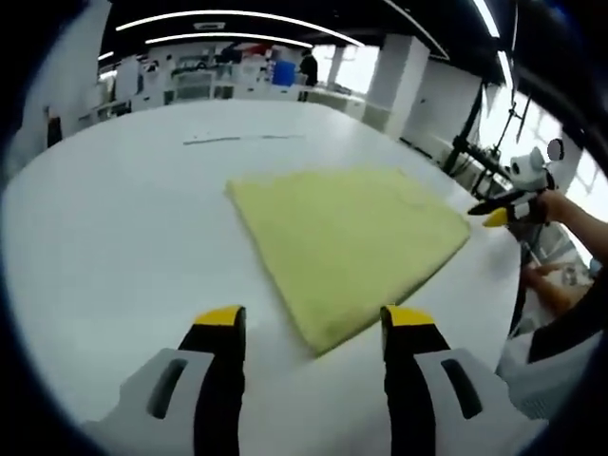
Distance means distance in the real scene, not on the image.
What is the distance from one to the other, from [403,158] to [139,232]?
636 millimetres

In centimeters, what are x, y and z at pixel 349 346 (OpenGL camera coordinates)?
(2.8, -9.3, -13.1)

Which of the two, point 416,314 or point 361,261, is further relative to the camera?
point 361,261

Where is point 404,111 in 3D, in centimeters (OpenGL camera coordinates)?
(202.3, 246.1, -362.3)

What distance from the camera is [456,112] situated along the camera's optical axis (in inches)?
124.46

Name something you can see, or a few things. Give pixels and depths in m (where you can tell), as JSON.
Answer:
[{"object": "white table", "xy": [114, 218]}, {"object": "folded yellow garment", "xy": [347, 237], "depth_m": 0.220}]

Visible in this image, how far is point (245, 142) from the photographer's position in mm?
375

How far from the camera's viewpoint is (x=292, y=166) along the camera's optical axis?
323 millimetres

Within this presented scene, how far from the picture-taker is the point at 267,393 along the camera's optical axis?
3.67 inches

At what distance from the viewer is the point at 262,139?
40.6cm

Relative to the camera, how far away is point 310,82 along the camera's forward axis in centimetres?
355.8

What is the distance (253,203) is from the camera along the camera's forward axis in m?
0.229

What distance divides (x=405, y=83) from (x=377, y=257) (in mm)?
4551

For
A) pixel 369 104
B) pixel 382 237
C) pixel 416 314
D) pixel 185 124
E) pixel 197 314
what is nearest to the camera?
pixel 416 314

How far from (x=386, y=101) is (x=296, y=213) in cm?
450.9

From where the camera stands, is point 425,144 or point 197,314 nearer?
point 197,314

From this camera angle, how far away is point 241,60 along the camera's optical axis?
168.40 inches

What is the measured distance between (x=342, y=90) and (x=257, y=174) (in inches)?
188.78
